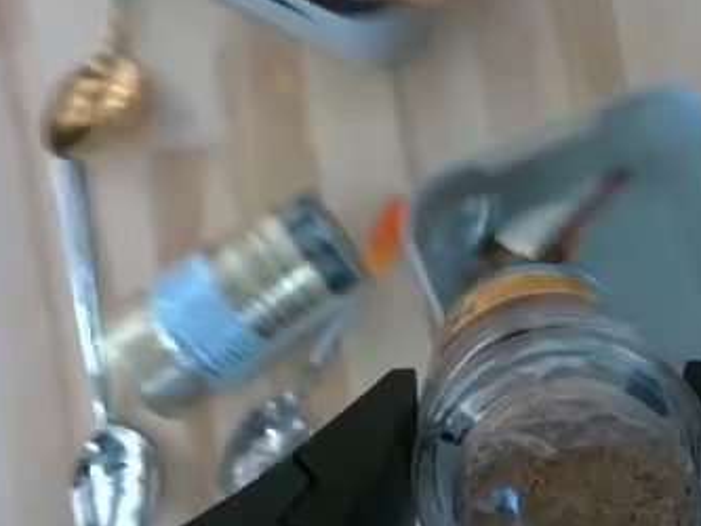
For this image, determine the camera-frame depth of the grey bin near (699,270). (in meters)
0.321 meters.
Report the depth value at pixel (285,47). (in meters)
0.366 meters.
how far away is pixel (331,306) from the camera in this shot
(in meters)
0.312 meters.
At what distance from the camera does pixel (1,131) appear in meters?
0.382 meters.
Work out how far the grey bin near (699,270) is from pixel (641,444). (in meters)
0.286 meters.
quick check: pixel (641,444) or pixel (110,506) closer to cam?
Pixel (641,444).
